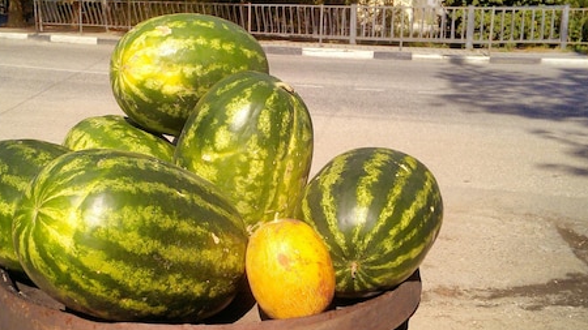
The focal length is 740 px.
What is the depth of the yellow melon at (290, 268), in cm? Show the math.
Endpoints: (288, 218), (288, 318)
Physical size ≈ 26.5 cm
Size in pixels = 318 − 218 = 100 px
Depth = focal length × physical size / size in pixels = 740 × 26.5 / 100 = 196.1 cm
